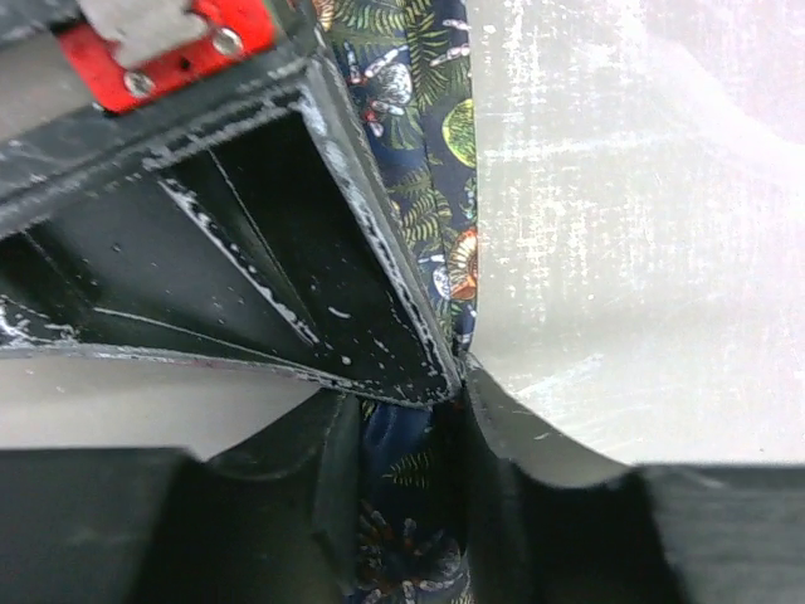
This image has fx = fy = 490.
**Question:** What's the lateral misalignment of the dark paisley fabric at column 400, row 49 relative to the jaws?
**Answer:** left 3 mm

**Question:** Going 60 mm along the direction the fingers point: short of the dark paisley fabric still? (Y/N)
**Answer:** N

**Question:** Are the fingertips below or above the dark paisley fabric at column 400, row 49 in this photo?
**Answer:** below

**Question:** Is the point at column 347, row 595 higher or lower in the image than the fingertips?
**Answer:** lower

